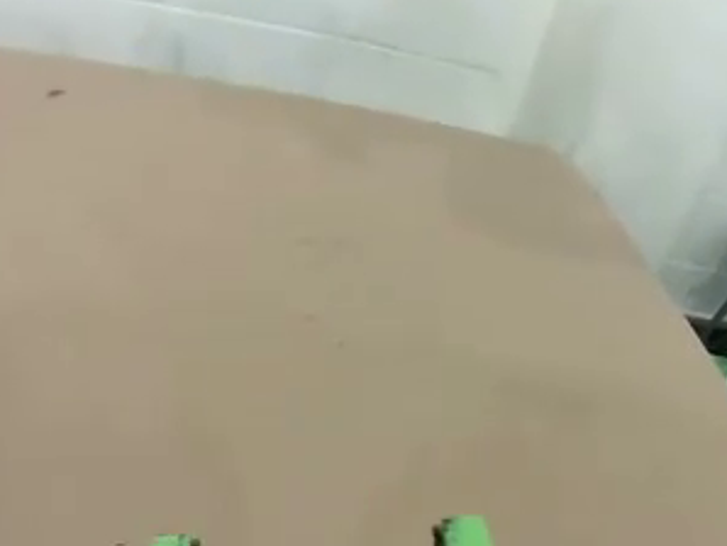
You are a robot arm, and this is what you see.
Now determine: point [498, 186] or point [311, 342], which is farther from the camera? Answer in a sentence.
Given point [498, 186] and point [311, 342], the farther one from the lens is point [498, 186].
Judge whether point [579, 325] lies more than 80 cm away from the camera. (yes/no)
No.
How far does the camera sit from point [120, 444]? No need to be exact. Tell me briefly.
Looking through the camera, point [120, 444] is about 37 cm away.
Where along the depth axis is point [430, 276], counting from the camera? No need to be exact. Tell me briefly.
From the lens, point [430, 276] is about 55 cm away.
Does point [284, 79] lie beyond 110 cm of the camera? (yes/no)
Yes.
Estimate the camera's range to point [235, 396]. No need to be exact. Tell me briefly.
By my estimate, point [235, 396] is 41 cm from the camera.
